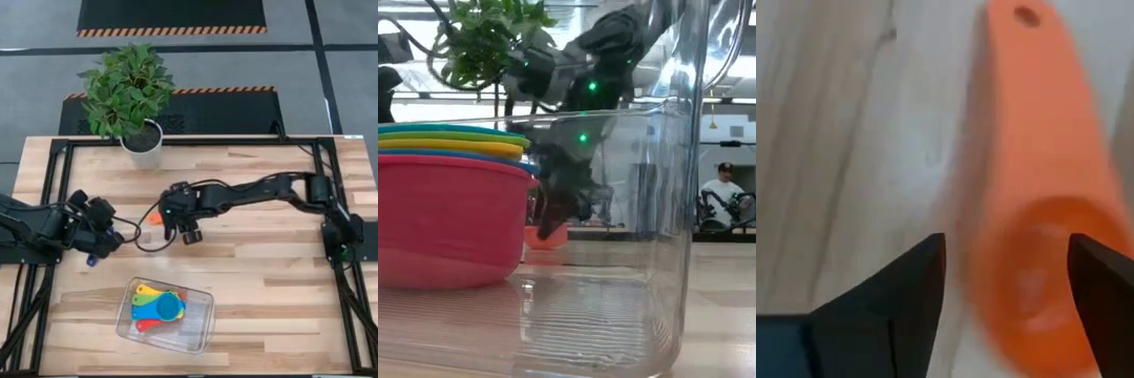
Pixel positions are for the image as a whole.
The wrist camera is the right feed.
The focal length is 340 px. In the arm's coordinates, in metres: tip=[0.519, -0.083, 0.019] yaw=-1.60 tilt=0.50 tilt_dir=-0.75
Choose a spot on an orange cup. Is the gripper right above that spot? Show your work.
Orange cup: at (1045, 242)
Going straight down, the gripper lands at: (1010, 249)
Gap right in the image ≈ 0.012 m
Gap up in the image ≈ 0.002 m
Image right, in the arm's axes = (cos(yaw), sin(yaw)) = (cos(-1.60), sin(-1.60)) = (-0.029, -1.000)
Image up, in the arm's axes = (-sin(yaw), cos(yaw)) = (1.000, -0.029)
Move = gap right × image right + gap up × image up = 0.012 × (-0.029, -1.000) + 0.002 × (1.000, -0.029) = (0.002, -0.012) m
Target = tip + move = (0.519, -0.083) + (0.002, -0.012) = (0.521, -0.095) m
Length of the move = √(0.002² + (-0.012)²) = 0.012 m
Lined up (within 0.02 m)? 0.012 < 0.02, so yes
